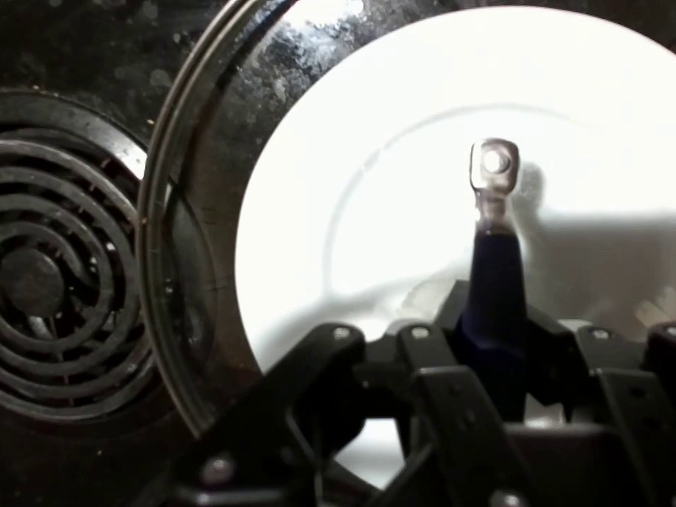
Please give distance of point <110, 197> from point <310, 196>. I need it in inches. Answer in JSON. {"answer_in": 3.8}
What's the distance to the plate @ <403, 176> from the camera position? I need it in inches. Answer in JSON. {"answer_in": 8.6}
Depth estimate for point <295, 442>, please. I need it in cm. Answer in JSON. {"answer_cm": 9.1}
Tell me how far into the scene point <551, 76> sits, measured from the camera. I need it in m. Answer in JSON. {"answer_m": 0.194}
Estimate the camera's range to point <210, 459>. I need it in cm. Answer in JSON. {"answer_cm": 8.8}
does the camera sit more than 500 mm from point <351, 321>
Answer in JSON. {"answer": false}
